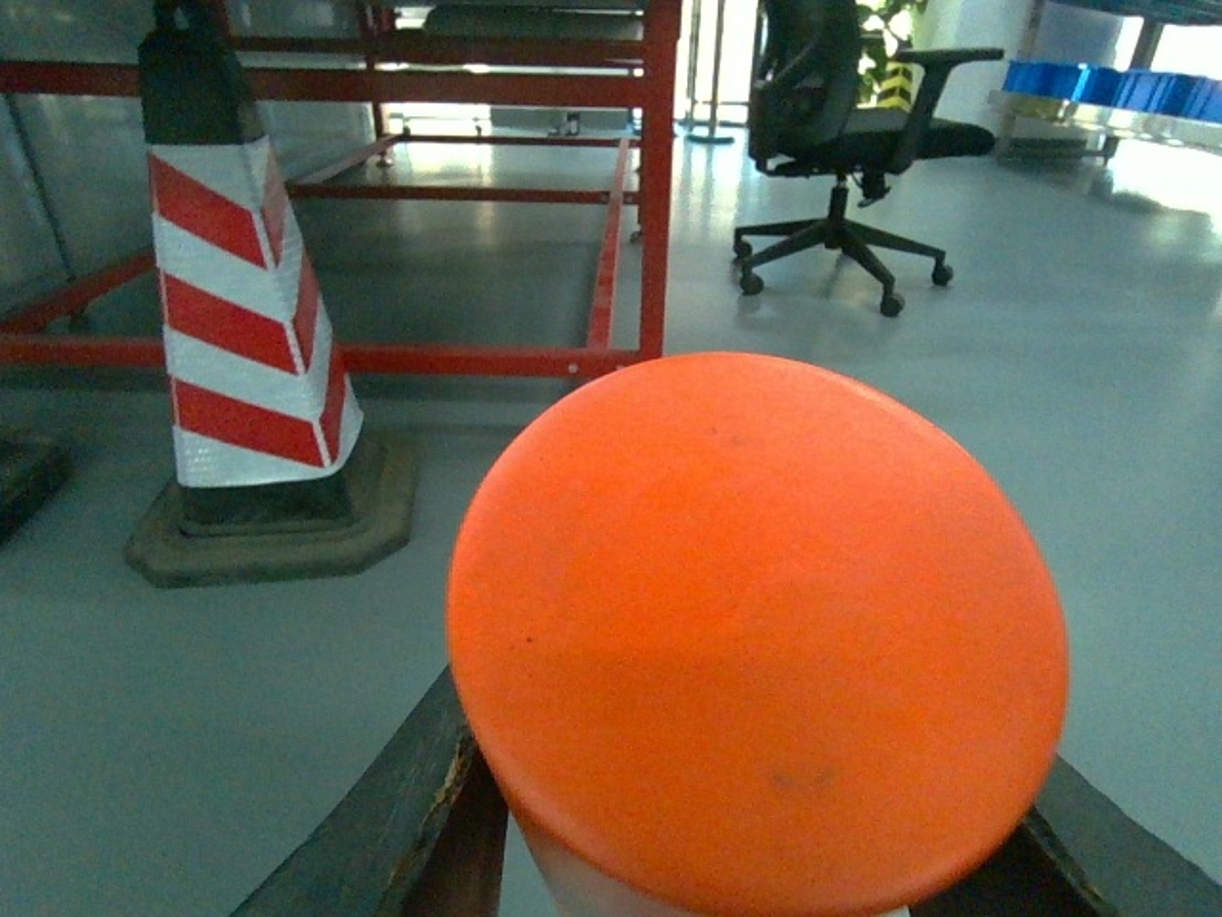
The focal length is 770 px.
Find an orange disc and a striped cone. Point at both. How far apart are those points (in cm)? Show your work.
Orange disc: pixel (760, 669), depth: about 6.0 cm
Striped cone: pixel (260, 390), depth: about 98.3 cm
Difference across the image: about 49.1 cm
Depth difference = 98.3 - 6.0 = 92.3 cm
Straight-line distance = sqrt(difference across the image^2 + depth difference^2) = sqrt(49.1^2 + 92.3^2) = 104.5 cm
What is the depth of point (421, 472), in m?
1.26
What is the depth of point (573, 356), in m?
1.31
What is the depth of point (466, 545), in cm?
6.5
